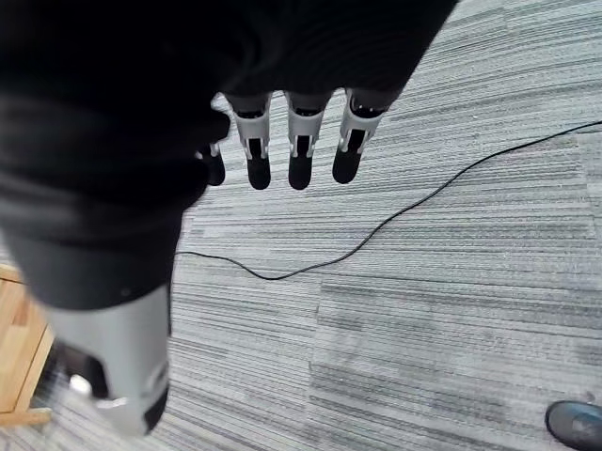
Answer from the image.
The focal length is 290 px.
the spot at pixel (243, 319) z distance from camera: 27.7 inches
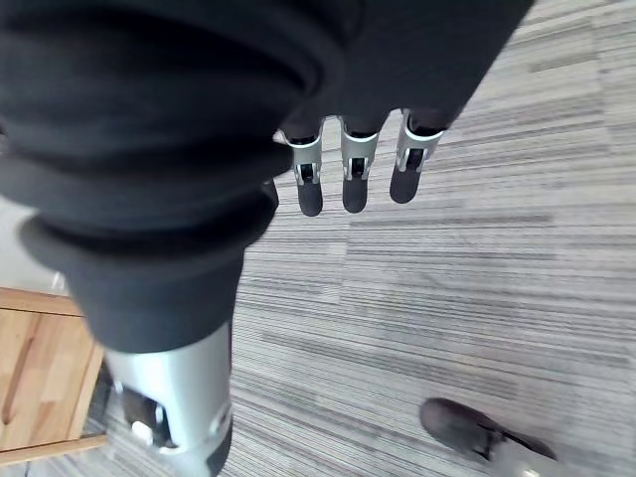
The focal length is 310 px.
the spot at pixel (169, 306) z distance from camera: 2.7 inches
